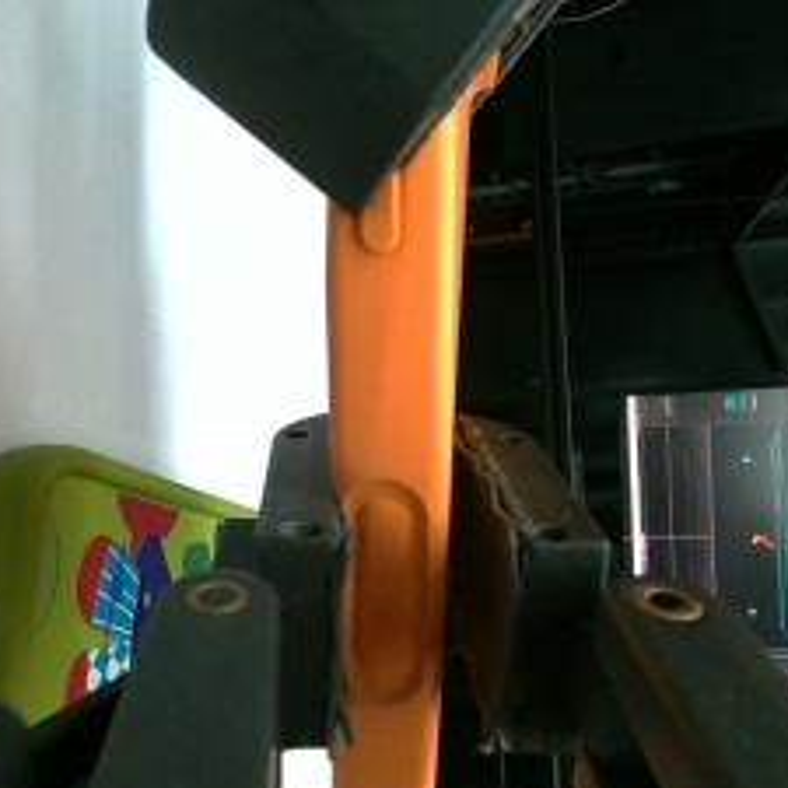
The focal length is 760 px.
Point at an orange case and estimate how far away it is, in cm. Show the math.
Pixel: (390, 243)
Opposite edges: (331, 444), (450, 454)
Apparent span = √((450 − 331)² + (454 − 444)²) = 119 px
Physical span ≈ 1.3 cm
Depth = focal length × physical span / apparent span = 760 × 1.3 / 119 = 8.3 cm
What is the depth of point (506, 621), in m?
0.08
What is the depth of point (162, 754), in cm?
5.1
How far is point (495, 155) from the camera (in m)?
1.35
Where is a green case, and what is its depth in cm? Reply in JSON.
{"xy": [89, 534], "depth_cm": 15.6}
